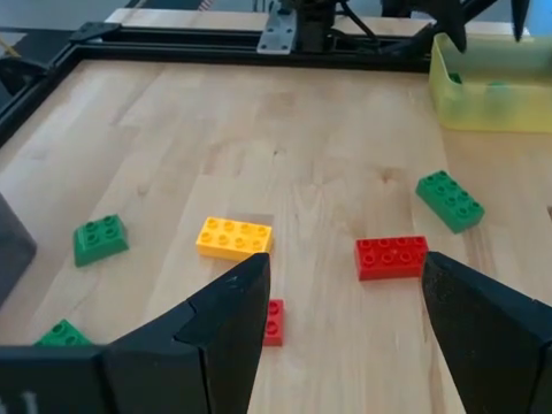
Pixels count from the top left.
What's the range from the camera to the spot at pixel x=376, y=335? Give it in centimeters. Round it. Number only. 29
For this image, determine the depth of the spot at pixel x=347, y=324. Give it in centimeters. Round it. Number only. 30
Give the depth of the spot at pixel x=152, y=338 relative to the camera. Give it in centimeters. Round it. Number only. 6
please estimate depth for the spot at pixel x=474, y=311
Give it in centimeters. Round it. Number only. 7
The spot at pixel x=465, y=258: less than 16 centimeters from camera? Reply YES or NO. NO
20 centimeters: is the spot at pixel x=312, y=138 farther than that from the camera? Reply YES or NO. YES
